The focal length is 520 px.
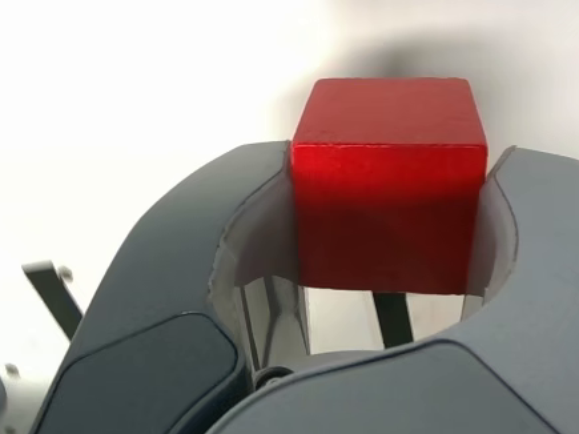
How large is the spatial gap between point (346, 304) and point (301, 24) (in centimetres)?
15.5

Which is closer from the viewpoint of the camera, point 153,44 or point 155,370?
point 155,370

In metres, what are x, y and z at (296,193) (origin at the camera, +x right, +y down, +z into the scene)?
(0.001, -0.005, 0.112)

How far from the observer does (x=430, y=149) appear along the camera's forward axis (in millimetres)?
101

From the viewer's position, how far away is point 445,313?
11.52 inches

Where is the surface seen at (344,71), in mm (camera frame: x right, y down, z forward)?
(24, -63, 222)

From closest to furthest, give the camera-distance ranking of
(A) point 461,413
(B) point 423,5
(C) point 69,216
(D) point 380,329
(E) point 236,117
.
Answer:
(A) point 461,413 < (B) point 423,5 < (E) point 236,117 < (C) point 69,216 < (D) point 380,329

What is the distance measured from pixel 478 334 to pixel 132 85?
0.21 metres

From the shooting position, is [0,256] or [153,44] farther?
[0,256]

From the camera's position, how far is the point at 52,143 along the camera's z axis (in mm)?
252

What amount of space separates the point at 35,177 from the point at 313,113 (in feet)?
0.65

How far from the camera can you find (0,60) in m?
0.23

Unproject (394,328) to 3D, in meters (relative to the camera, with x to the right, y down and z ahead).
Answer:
(0.061, 0.064, 0.301)

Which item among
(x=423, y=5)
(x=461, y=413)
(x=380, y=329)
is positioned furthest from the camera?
(x=380, y=329)

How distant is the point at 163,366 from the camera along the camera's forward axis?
0.07 meters

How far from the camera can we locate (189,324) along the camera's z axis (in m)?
0.08

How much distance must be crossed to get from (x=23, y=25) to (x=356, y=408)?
228 millimetres

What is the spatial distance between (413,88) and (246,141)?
128 millimetres

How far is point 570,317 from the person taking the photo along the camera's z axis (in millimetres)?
66

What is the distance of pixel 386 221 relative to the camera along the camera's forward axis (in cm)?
11.0

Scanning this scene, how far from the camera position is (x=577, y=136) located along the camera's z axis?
23.0cm

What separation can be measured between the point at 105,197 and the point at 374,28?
0.513 ft

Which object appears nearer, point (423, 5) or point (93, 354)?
point (93, 354)
